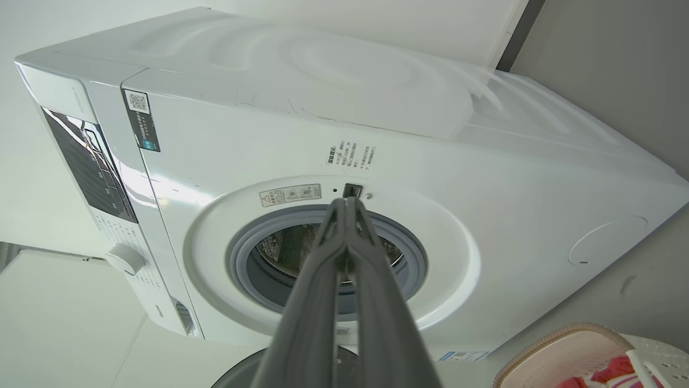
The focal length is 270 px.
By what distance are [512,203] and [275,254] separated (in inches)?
19.58

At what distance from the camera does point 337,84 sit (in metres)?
0.346

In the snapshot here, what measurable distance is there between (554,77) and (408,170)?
1.959 ft

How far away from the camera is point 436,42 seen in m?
0.737

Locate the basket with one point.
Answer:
[559,351]

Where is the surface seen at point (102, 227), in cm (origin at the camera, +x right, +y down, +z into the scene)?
(-36.3, 5.6, 38.7)

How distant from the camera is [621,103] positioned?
457 millimetres

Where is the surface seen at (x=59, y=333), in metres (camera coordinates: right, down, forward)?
(-1.057, 0.535, 0.914)

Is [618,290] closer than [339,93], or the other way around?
[339,93]

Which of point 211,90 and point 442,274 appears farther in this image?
point 442,274

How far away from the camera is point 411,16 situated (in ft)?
2.290

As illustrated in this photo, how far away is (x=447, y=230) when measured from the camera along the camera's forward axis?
38.7 cm

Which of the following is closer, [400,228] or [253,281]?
[400,228]

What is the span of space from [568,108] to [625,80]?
3.75 inches

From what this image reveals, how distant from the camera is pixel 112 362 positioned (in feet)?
2.899

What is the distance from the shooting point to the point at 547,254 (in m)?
0.393

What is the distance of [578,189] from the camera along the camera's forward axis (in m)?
0.314

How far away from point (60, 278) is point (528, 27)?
195.0cm
